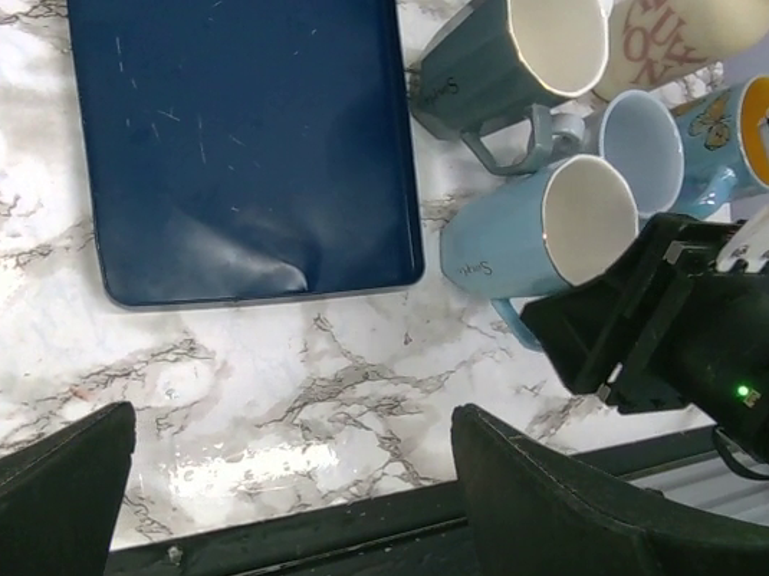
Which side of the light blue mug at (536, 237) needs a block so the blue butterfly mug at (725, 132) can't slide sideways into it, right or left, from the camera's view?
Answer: right
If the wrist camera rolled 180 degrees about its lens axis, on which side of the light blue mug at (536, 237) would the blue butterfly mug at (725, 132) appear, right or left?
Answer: left
